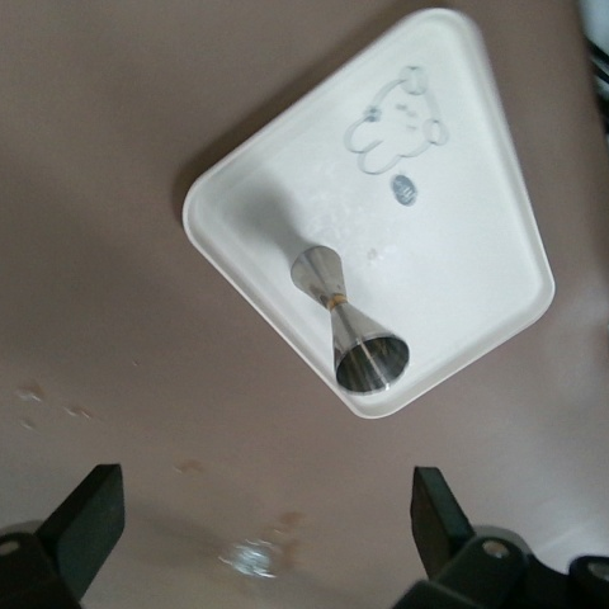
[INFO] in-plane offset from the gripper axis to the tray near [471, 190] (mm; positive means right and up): (144, 135)
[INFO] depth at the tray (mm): 380
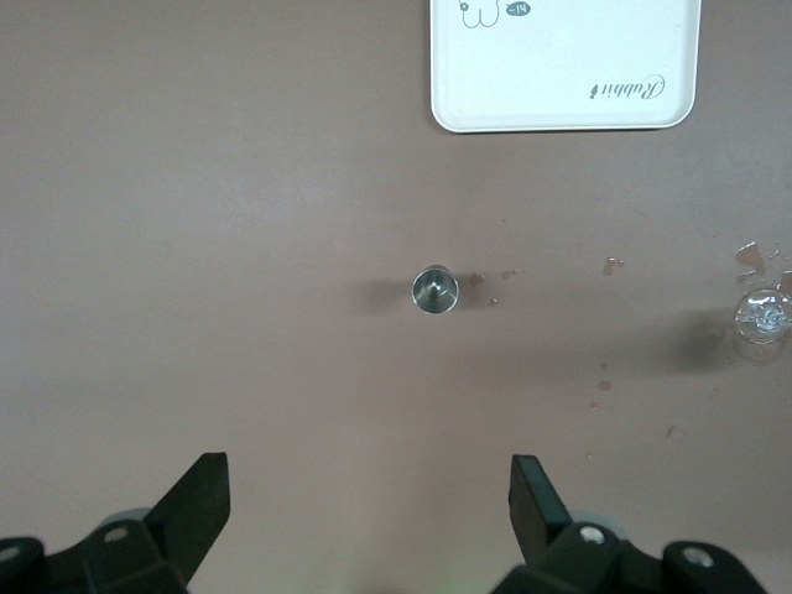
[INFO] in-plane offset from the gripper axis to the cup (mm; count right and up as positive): (53, 40)
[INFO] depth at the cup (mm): 604
